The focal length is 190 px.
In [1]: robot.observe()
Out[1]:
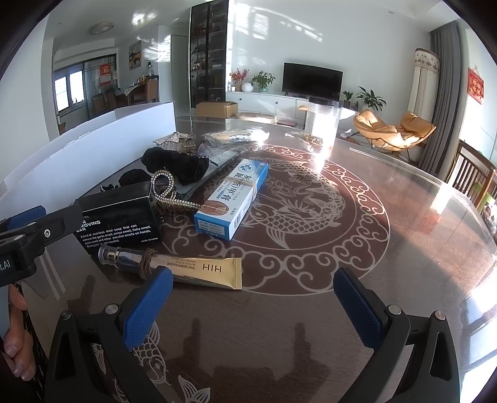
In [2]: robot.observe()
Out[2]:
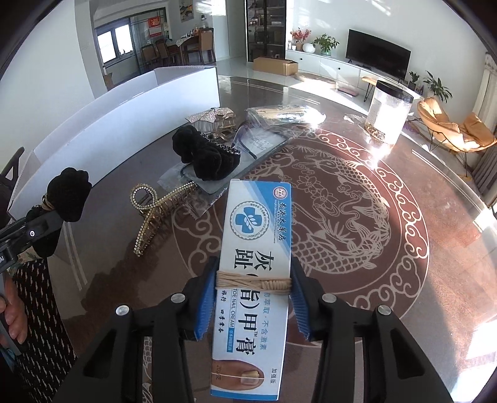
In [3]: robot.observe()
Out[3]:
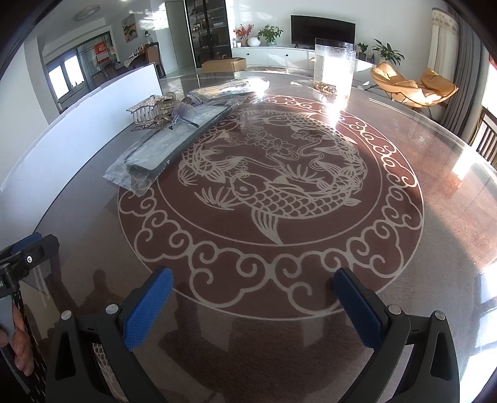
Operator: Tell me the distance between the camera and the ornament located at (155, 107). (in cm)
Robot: 21.3
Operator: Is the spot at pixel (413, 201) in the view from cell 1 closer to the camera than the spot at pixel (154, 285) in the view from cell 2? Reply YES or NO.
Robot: NO
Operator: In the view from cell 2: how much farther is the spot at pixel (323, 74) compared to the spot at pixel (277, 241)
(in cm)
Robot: 198.2
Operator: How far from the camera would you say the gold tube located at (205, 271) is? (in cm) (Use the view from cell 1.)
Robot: 15.4
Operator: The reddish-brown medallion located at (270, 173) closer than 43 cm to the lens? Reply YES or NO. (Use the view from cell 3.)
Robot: YES
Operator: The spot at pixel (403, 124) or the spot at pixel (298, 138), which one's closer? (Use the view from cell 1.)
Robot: spot at pixel (298, 138)
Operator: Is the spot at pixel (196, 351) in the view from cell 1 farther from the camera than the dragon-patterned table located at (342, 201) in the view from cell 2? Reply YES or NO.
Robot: NO
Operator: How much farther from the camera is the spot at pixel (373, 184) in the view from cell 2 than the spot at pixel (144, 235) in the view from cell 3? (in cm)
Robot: 9.5
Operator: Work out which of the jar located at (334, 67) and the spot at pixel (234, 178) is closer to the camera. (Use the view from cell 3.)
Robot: spot at pixel (234, 178)
